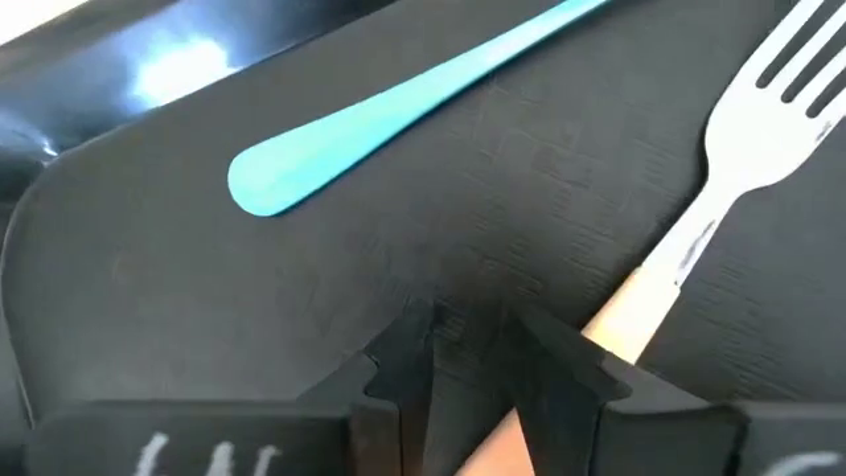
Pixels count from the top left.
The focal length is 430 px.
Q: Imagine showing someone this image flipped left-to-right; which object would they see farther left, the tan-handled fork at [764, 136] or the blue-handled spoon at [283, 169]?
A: The tan-handled fork.
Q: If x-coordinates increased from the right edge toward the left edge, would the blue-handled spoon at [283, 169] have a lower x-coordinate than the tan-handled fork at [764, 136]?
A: No.
